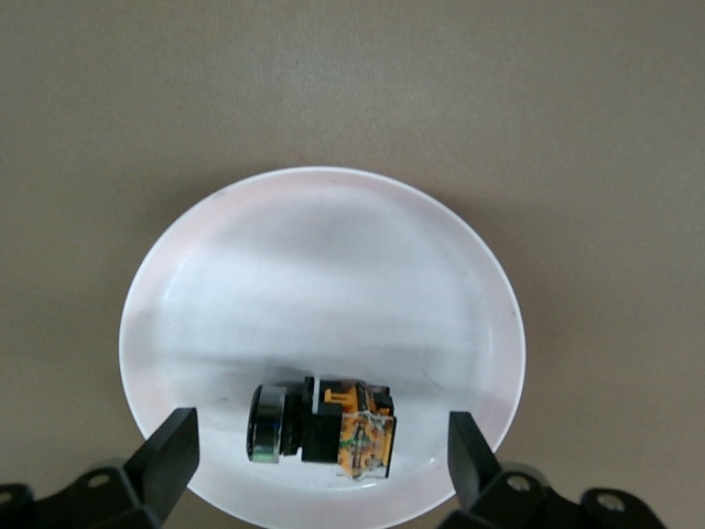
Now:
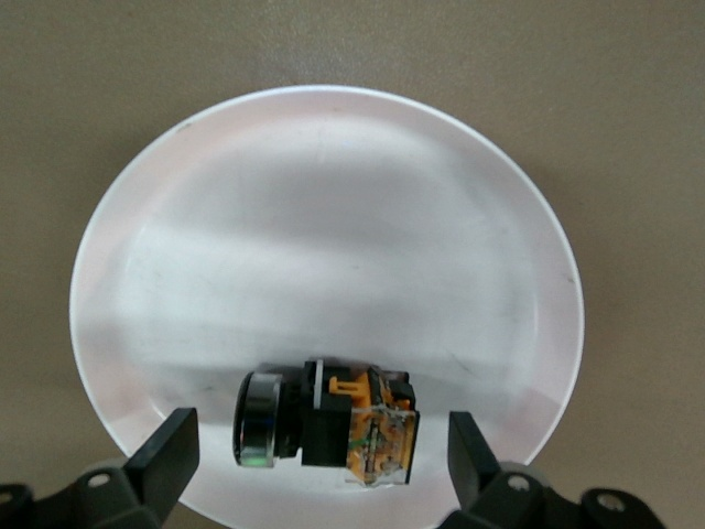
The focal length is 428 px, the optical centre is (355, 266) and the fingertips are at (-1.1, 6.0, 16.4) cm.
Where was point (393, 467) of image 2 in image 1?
[376, 464]
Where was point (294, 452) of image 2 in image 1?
[295, 450]
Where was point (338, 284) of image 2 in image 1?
[333, 314]
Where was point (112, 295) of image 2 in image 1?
[151, 322]
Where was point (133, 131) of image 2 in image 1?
[176, 193]
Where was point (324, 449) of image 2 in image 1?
[319, 447]
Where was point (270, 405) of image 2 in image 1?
[277, 411]
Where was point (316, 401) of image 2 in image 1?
[314, 407]
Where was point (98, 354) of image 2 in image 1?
[137, 370]
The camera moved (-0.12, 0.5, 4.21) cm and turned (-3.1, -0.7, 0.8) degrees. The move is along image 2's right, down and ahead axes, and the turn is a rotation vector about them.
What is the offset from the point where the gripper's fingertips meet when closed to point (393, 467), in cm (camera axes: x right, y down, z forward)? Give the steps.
Same point in image 1: (376, 464)
Lens distortion: small
Without the rotation = (376, 464) rotated by (3.1, 0.7, -0.8) degrees = (383, 436)
Parallax in y = 436 - 467 = -31 px
Pixels from centre = 436 - 266 = 170 px
Depth = (focal length * move down - pixels from centre * move ahead) / parallax = (428 * 0.5 - 170 * 4.21) / (-31) = (214 - 715.7) / (-31) = -501.7 / (-31) = 16.2 cm
Right of the camera = (x - centre x) * depth / focal length = (393 - 355) * 16.2 / 428 = 1.4 cm
Down from the camera = (y - centre y) * depth / focal length = (467 - 266) * 16.2 / 428 = 7.6 cm
From the fingertips = (right, down, depth) - fingertips = (1.4, 7.6, 16.2) - (-1.1, 6.0, 16.4) = (2.5, 1.6, -0.2) cm
Would the fingertips close on that exact spot? maybe
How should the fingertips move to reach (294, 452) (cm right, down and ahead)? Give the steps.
Same point in image 1: (295, 450)
Lens distortion: small
Without the rotation = (295, 450) rotated by (3.1, 0.7, -0.8) degrees = (304, 424)
Parallax in y = 424 - 452 = -28 px
Pixels from centre = 424 - 266 = 158 px
Depth = (focal length * move down - pixels from centre * move ahead) / parallax = (428 * 0.5 - 158 * 4.21) / (-28) = (214 - 665.18) / (-28) = -451.18 / (-28) = 16.1 cm
Right of the camera = (x - centre x) * depth / focal length = (294 - 355) * 16.1 / 428 = -2.3 cm
Down from the camera = (y - centre y) * depth / focal length = (452 - 266) * 16.1 / 428 = 7.0 cm
From the fingertips = (right, down, depth) - fingertips = (-2.3, 7.0, 16.1) - (-1.1, 6.0, 16.4) = (-1.2, 1.0, -0.3) cm
Would the fingertips close on that exact spot? maybe
